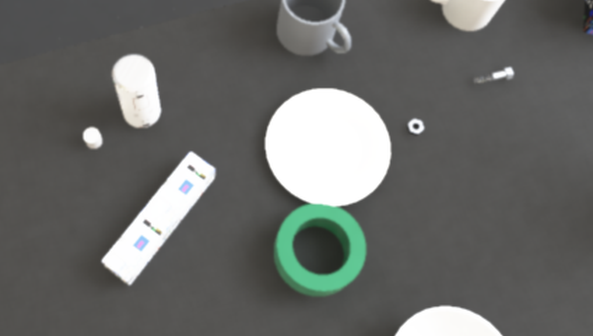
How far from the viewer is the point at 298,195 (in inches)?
38.65

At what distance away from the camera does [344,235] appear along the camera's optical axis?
0.952m

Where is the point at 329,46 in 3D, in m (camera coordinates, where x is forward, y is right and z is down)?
(1.052, 0.047, -0.180)

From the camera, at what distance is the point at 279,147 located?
1.004 m

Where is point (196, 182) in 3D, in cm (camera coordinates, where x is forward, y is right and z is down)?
(94.4, -13.6, 2.0)

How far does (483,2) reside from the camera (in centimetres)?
103.7

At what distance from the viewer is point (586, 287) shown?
3.299ft

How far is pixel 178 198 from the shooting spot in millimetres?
934

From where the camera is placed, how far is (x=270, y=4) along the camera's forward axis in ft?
3.574

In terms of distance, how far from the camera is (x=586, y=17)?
1.133m

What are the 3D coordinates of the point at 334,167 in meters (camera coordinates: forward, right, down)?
(1.013, 0.053, -0.001)

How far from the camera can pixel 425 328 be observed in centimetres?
93.8
